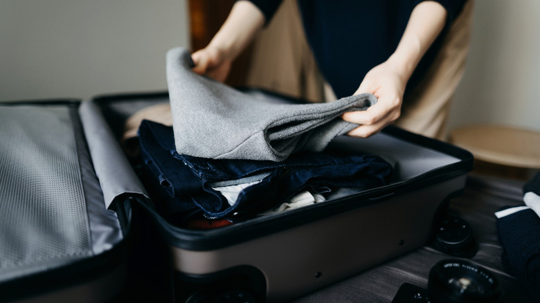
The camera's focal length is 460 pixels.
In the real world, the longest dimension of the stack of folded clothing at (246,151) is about 37.9 cm.
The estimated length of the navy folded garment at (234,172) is 36.1 cm.
